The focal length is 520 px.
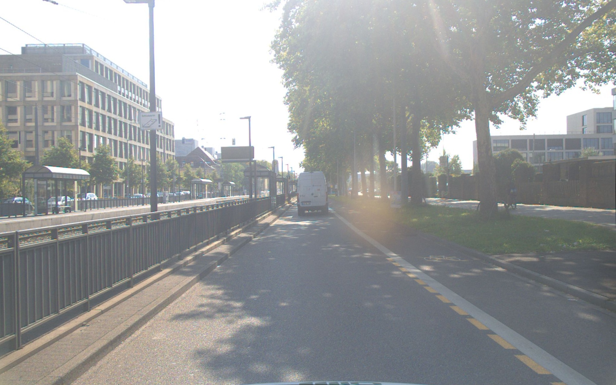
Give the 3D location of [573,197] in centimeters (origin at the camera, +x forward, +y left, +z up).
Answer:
(3069, -1543, -45)

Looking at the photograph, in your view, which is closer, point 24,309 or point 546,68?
point 24,309

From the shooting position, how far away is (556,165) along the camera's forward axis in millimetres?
33732

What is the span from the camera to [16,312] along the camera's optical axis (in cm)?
434

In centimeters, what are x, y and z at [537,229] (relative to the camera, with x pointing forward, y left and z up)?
(1574, -683, -117)

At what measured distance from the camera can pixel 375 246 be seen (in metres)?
14.4

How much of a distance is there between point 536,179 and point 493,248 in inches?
1312

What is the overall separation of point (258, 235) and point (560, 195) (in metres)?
22.2

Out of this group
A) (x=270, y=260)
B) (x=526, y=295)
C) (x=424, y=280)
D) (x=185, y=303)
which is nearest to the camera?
(x=185, y=303)

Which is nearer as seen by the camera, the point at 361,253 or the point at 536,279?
the point at 536,279

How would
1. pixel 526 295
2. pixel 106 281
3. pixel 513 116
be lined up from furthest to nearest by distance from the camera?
pixel 513 116 → pixel 526 295 → pixel 106 281

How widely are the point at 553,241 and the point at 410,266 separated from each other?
14.8 feet

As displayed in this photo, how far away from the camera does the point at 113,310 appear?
6.11 metres

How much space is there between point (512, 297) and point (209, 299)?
436 cm

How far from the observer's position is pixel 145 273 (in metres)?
8.02

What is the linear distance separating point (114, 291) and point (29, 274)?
2348 mm

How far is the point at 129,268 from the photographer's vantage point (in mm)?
7167

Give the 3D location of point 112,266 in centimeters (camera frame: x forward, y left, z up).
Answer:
(649, 252, -92)

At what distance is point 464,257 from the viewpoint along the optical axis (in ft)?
39.3

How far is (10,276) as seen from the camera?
4288 mm

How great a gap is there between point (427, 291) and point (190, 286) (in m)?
3.68

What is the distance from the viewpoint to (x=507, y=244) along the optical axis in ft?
41.5

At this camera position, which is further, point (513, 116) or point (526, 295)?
point (513, 116)
